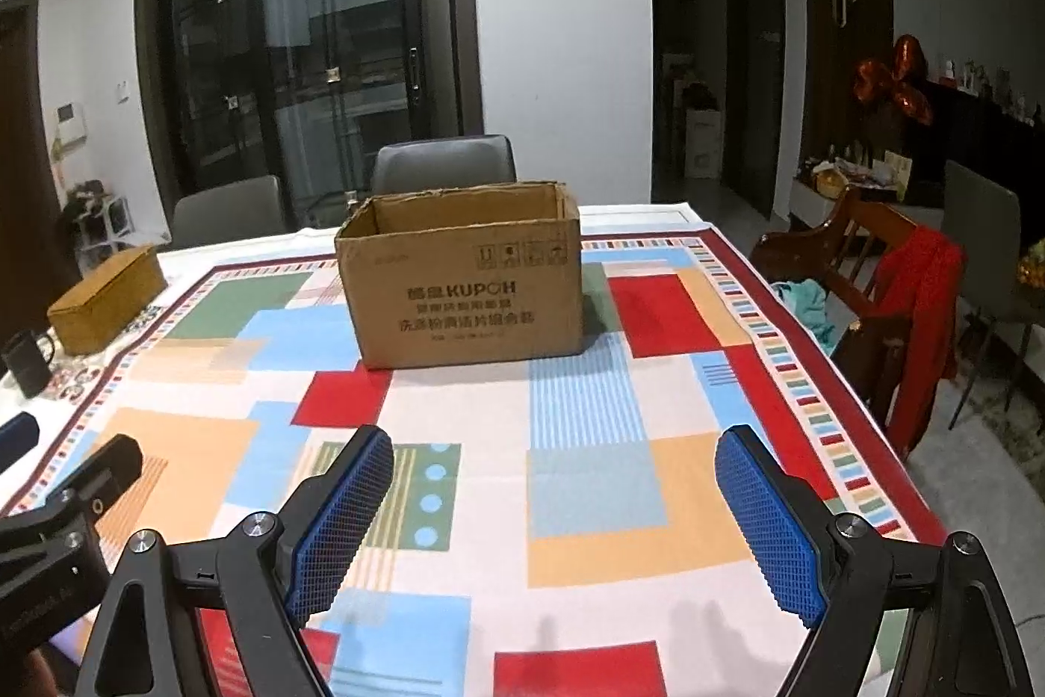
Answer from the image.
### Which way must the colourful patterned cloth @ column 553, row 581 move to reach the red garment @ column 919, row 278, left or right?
right

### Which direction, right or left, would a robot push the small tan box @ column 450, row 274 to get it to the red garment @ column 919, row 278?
right

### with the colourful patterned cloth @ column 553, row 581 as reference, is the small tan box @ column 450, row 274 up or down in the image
up

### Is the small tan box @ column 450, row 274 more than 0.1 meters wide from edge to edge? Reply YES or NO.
YES

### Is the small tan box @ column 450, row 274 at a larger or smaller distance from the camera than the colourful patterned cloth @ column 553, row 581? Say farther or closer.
farther

